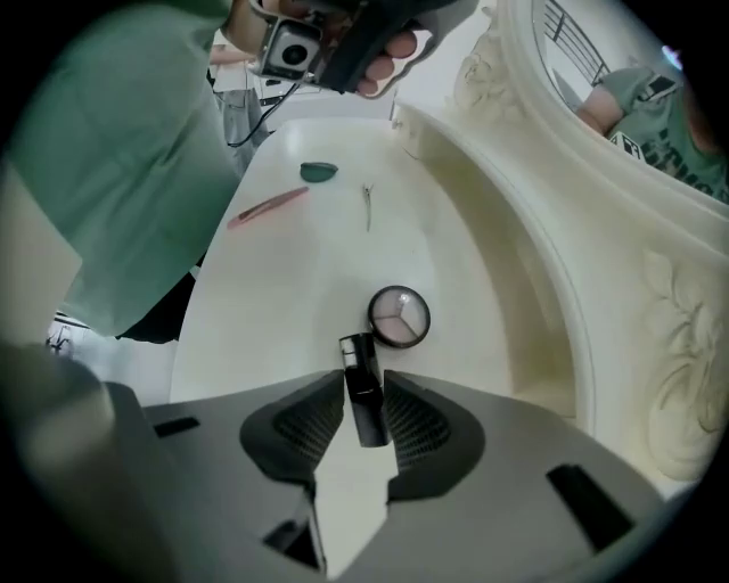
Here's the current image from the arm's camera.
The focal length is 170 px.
> Please report the distance between the lens and the round compact at pixel (399, 315). Measure in millimeters. Answer in a sentence.
The camera sees the round compact at pixel (399, 315) at a depth of 131 mm.
> Please report the distance between the lens and the pink pencil at pixel (268, 206). Measure in millimeters. Answer in a sentence.
The camera sees the pink pencil at pixel (268, 206) at a depth of 186 mm.
> Please report the distance between the lens and the black tube at pixel (362, 393). Measure in millimeters. Answer in a sentence.
The camera sees the black tube at pixel (362, 393) at a depth of 103 mm.
> Please report the distance between the lens and pixel (269, 150). Measure in millimeters. Answer in a sentence.
The camera sees pixel (269, 150) at a depth of 259 mm.
> Please report the distance between the lens and pixel (327, 330). Measure in millimeters. Answer in a sentence.
The camera sees pixel (327, 330) at a depth of 138 mm.
> Please report the distance between the lens and pixel (289, 202). Measure in millimeters. Answer in a sentence.
The camera sees pixel (289, 202) at a depth of 197 mm.
